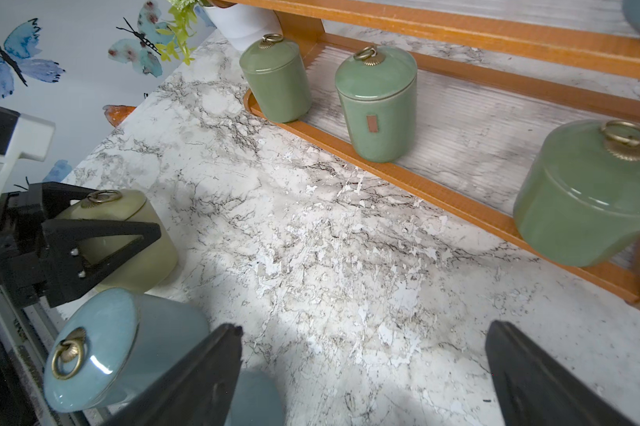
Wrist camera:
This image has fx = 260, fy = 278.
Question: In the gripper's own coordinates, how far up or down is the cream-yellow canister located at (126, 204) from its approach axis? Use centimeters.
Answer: Down: 4.0 cm.

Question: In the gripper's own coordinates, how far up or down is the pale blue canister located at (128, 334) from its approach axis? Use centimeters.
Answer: Down: 9.4 cm.

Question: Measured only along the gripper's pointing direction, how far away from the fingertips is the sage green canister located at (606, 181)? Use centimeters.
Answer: Approximately 8.0 cm.

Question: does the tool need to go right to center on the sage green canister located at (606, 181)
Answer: Yes.

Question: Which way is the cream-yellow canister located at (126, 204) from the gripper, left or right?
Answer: Left.

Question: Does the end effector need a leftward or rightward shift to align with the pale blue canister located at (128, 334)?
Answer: Left.

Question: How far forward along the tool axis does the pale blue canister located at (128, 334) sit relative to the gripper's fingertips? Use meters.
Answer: Approximately 0.071 m.

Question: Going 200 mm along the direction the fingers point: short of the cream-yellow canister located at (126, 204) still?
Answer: No.

